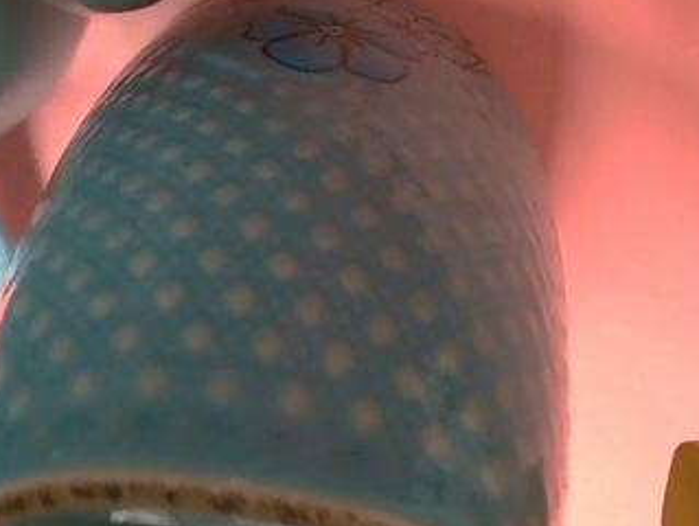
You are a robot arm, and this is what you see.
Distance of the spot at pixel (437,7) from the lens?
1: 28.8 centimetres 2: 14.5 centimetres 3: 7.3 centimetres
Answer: 2: 14.5 centimetres
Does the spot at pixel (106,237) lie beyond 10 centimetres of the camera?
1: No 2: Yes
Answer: 1: No
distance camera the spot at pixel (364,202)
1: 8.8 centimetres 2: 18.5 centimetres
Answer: 1: 8.8 centimetres
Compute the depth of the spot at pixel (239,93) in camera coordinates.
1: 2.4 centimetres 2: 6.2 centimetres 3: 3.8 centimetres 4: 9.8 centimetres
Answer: 4: 9.8 centimetres
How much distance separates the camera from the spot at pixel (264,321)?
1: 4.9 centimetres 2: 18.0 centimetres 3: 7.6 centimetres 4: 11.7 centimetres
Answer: 3: 7.6 centimetres
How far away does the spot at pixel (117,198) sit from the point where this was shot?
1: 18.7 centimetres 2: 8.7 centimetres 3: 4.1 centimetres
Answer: 2: 8.7 centimetres
